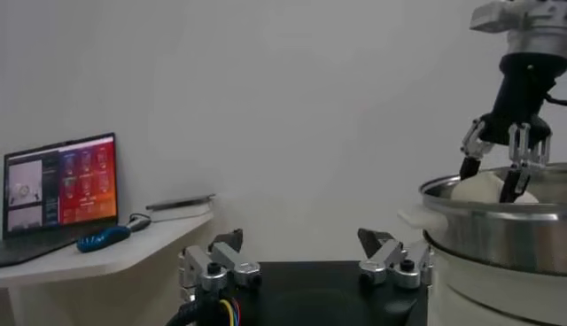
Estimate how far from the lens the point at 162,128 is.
74.9 centimetres

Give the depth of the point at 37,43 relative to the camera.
78.9 centimetres

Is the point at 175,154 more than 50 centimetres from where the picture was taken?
Yes

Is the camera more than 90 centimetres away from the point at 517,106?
No

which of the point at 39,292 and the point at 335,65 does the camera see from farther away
The point at 39,292

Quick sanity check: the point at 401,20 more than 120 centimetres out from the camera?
No

